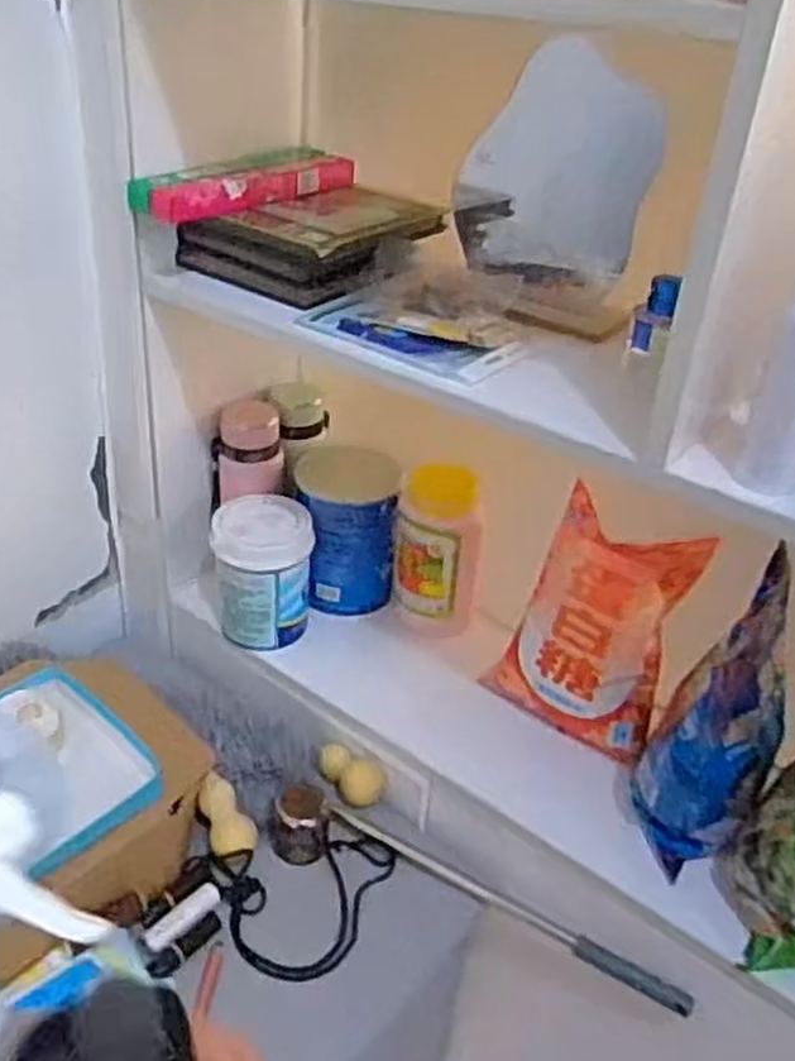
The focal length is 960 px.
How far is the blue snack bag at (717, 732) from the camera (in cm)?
86.4
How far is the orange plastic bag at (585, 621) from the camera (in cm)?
96.4
